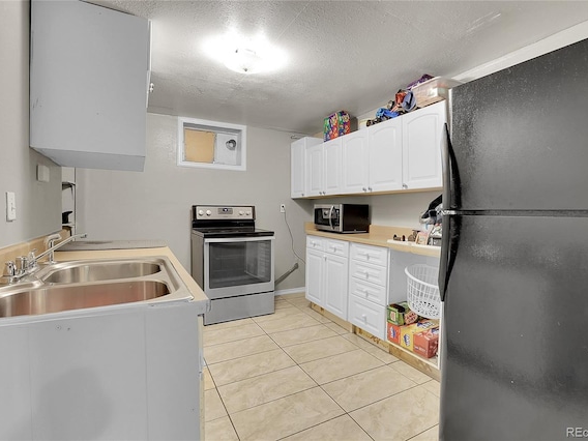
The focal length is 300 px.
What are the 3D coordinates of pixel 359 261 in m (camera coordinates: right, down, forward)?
(0.61, 0.38, 2.74)

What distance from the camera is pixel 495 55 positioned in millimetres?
2099

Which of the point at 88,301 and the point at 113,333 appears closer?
the point at 113,333

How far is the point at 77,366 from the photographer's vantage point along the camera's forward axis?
80cm

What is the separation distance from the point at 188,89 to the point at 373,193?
6.45ft

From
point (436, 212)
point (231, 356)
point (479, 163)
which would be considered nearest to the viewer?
point (479, 163)

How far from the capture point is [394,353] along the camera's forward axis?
95.7 inches

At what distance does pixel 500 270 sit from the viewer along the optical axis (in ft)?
3.28

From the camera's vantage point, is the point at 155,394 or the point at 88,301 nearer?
the point at 155,394

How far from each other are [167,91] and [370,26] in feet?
6.37

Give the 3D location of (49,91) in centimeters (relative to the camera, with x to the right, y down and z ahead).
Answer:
(-111, -58, 139)

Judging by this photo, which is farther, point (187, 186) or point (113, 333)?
point (187, 186)

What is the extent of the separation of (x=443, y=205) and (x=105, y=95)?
5.30ft

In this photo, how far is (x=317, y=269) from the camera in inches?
133

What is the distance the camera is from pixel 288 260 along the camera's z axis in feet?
13.9

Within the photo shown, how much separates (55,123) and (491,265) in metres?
1.91

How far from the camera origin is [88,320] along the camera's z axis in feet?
2.66

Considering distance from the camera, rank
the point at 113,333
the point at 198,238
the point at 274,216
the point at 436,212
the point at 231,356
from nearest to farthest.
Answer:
the point at 113,333 < the point at 436,212 < the point at 231,356 < the point at 198,238 < the point at 274,216

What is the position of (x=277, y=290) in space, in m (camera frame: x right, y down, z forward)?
(-0.22, 0.97, 4.17)

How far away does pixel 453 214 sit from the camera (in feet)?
3.72

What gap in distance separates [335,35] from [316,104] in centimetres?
122

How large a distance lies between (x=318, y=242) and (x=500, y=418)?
97.0 inches

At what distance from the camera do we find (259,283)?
340 centimetres
